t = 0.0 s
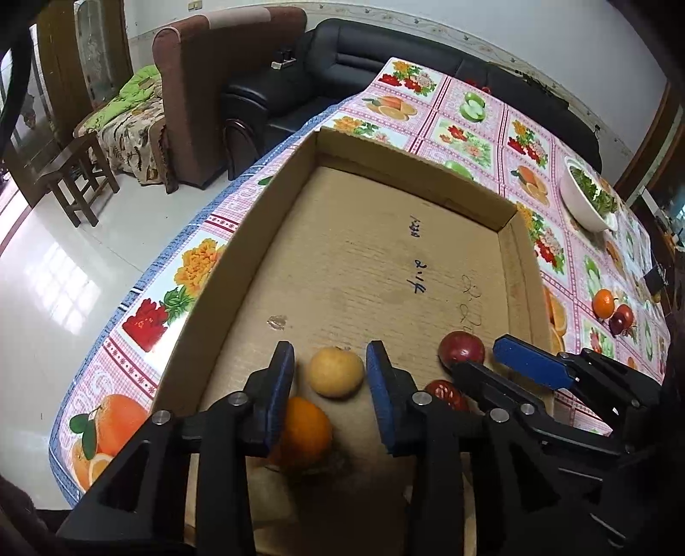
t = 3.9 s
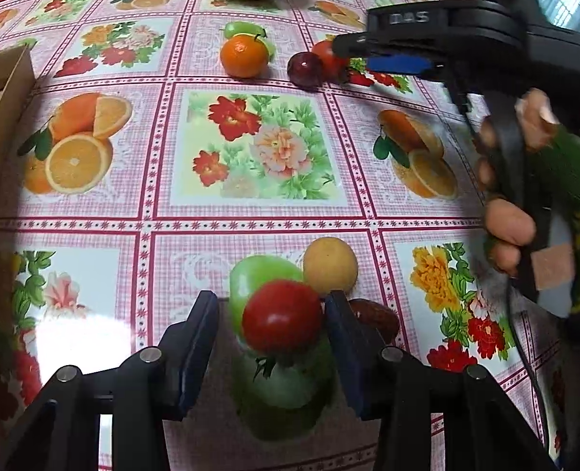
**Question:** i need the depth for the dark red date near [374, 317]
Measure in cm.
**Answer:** Roughly 13 centimetres.

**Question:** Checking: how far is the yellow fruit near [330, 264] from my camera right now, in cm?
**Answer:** 13 centimetres or so.

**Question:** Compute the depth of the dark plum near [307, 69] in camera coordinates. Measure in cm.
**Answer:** 19 centimetres or so.

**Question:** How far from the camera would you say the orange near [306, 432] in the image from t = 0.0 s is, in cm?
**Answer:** Roughly 9 centimetres from the viewpoint.

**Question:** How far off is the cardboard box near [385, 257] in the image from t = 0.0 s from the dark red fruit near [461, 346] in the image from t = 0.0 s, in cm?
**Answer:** It's about 8 centimetres.

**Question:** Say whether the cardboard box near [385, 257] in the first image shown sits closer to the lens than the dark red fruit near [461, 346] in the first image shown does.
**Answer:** no

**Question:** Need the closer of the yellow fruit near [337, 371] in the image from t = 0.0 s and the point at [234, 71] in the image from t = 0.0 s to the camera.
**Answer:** The yellow fruit near [337, 371] in the image from t = 0.0 s is closer.

